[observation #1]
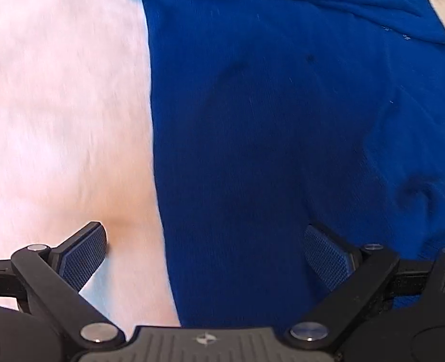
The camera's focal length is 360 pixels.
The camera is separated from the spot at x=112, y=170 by eighteen centimetres.
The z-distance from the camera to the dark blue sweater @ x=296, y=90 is twenty-three centimetres.
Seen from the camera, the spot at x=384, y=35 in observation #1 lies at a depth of thirty-three centimetres.
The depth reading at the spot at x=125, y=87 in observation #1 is twenty-one centimetres.
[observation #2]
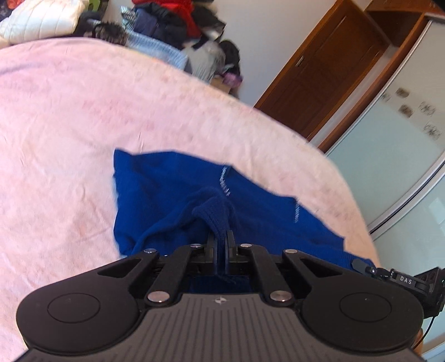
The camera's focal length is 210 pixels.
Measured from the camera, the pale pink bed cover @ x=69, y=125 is twenty-five centimetres away.
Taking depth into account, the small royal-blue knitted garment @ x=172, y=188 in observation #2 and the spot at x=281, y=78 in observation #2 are two hundred thirty-seven centimetres apart.
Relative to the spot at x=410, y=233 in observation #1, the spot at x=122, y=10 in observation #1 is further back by six centimetres.
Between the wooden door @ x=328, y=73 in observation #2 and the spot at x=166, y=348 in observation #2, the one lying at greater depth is the wooden door @ x=328, y=73 in observation #2.
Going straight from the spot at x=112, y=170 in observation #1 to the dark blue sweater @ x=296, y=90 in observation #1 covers thirteen centimetres.
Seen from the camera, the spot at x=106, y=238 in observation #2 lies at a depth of nineteen centimetres.
